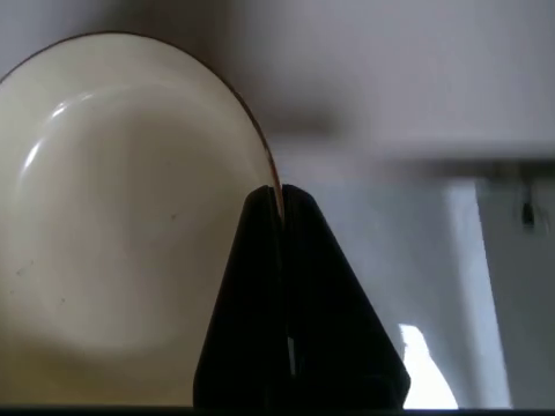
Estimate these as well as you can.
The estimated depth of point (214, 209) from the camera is 17.1 cm.
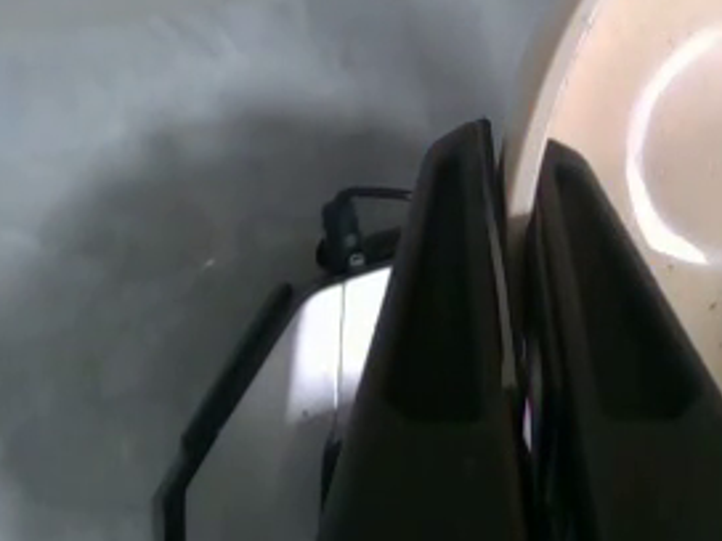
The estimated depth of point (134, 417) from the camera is 74.9 cm.
